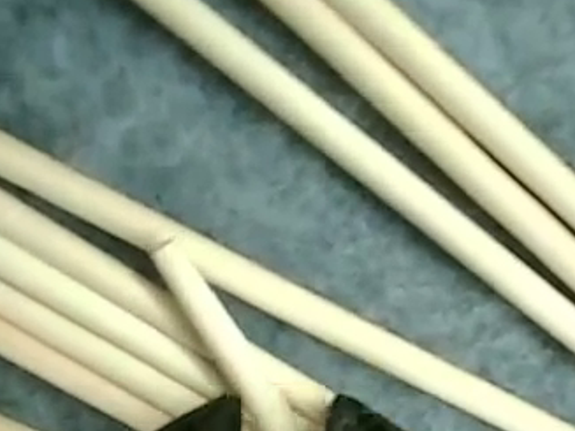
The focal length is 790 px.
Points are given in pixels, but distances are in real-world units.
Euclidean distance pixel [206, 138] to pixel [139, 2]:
0.8in
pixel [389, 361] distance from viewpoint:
4.9in
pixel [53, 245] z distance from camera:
4.5in
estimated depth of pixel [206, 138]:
4.6in
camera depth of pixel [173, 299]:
4.7in
